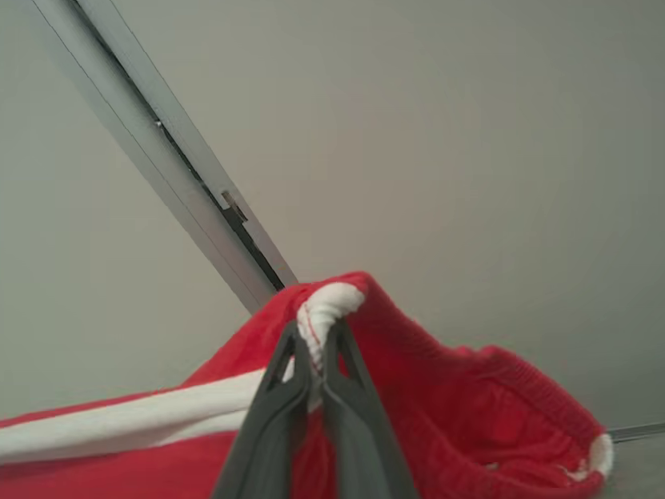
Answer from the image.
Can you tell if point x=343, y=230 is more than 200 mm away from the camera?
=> yes
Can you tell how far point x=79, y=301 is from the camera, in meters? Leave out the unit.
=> 0.467
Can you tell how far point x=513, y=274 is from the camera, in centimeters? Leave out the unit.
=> 34.4
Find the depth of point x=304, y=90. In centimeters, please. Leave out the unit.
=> 32.9
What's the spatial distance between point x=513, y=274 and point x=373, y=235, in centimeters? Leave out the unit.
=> 12.4
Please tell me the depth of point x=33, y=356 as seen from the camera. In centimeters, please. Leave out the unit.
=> 53.0
